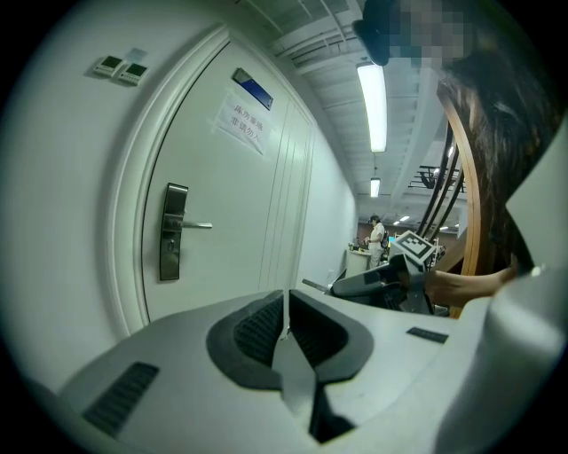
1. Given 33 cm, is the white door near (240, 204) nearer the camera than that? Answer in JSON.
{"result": false}
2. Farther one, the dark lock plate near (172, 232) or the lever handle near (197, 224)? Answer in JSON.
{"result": "lever handle"}
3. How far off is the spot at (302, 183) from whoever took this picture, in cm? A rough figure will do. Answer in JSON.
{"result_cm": 101}
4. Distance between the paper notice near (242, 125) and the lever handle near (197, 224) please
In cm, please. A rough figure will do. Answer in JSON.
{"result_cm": 49}
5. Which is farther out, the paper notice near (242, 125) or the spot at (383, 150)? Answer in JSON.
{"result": "spot at (383, 150)"}
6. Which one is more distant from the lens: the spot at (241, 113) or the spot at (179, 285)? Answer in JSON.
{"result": "spot at (241, 113)"}
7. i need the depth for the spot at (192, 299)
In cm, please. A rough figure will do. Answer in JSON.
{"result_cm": 43}
